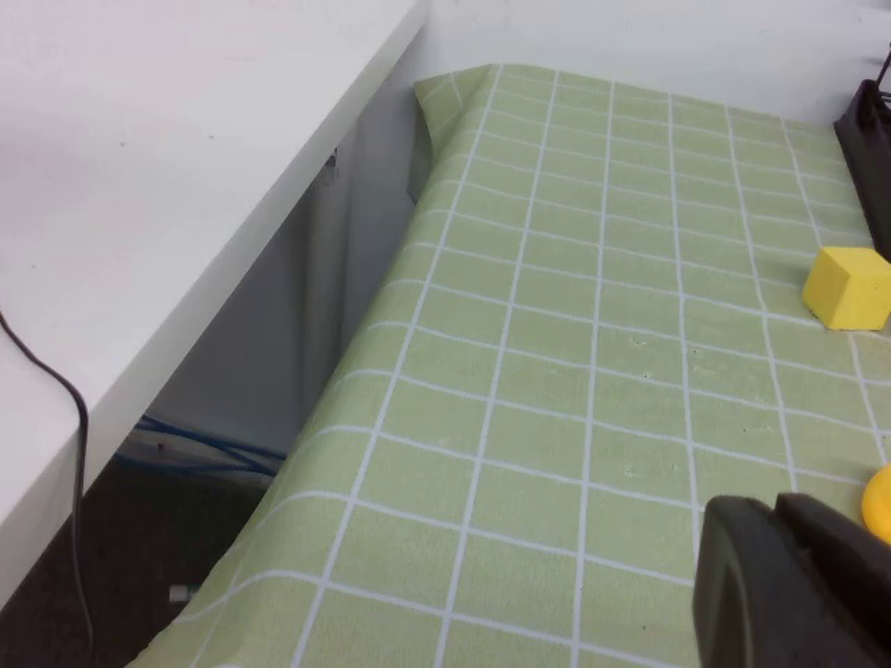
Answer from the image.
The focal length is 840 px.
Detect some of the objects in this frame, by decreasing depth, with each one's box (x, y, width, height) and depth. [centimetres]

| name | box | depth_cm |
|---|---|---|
| blue cable | [117, 415, 168, 62] | 115.7 |
| yellow cube | [802, 246, 89, 84] | 47.0 |
| yellow round object | [862, 465, 29, 79] | 36.6 |

